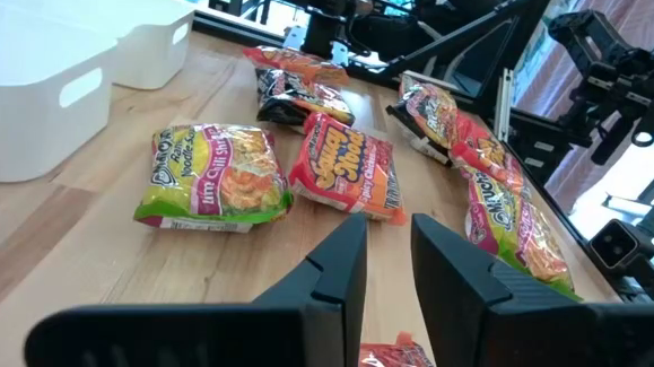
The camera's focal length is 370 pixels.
If a curtain were drawn across the photo starting from the left edge, would the white bin located at (x=53, y=85) be hidden before the centre is? Yes
Swinging the camera left or right would put the white bin located at (x=53, y=85) farther from the centre of view. Which is it? Right
